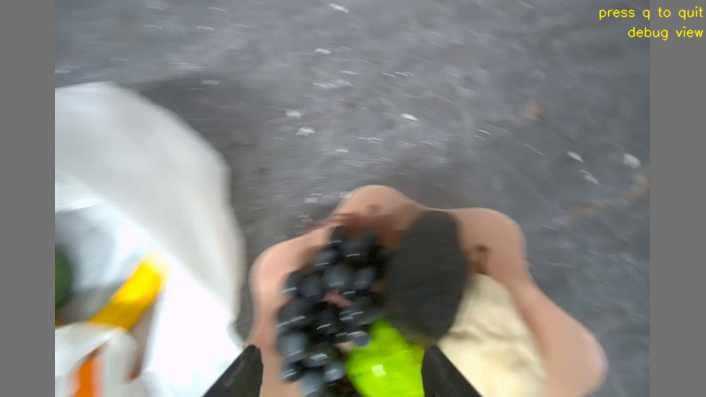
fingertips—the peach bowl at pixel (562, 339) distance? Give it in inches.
I'd put it at 6.8 inches.

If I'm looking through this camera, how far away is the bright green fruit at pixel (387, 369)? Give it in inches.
Maybe 6.6 inches.

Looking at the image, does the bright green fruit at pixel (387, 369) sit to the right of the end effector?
Yes

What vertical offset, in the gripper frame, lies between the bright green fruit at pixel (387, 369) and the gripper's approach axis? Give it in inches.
Roughly 3.0 inches down.

